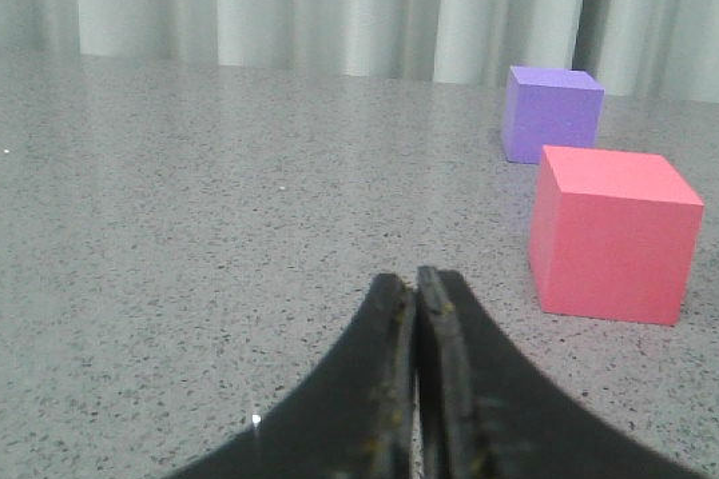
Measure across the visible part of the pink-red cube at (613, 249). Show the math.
Actual size ≈ 8.2 cm
Endpoints: (606, 318), (624, 151)
Size in the image = √((624 - 606)² + (318 - 151)²) = 168 px
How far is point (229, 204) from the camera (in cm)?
37.7
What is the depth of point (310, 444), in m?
0.07
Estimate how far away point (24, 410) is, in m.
0.22
